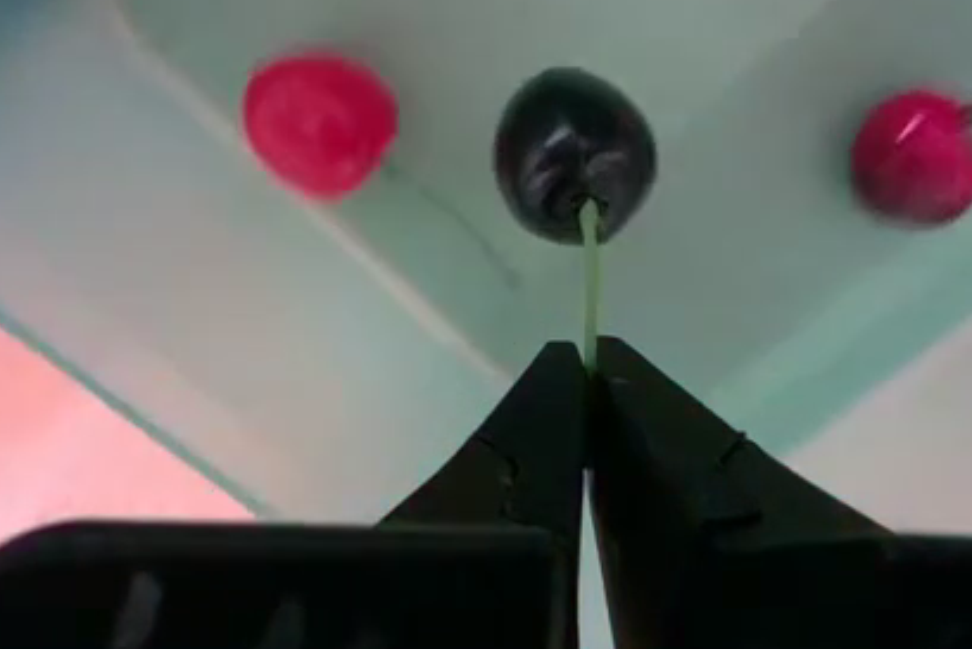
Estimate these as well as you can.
Is a gripper opening of 60 mm wide enough to fit around the small red cherry located at 317,103?
1. No 2. Yes
-> 2.
If we moved the small red cherry located at 317,103 instead of the camera, which way sideways would it need to go to be horizontally centred in the photo?
1. right 2. left
-> 1.
